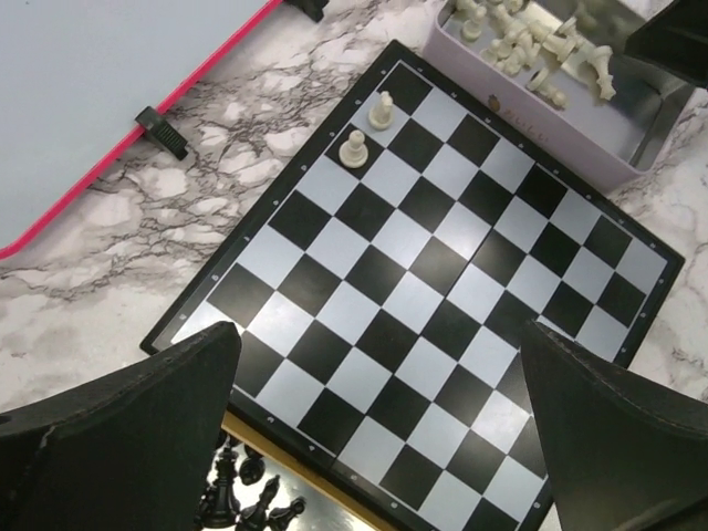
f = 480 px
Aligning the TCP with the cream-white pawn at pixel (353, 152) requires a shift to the left.
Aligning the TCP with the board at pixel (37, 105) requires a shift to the left.
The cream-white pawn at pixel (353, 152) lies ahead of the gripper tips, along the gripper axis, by nineteen centimetres.
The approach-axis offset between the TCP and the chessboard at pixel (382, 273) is thirteen centimetres.
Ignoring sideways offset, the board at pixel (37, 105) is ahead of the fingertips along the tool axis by sixteen centimetres.
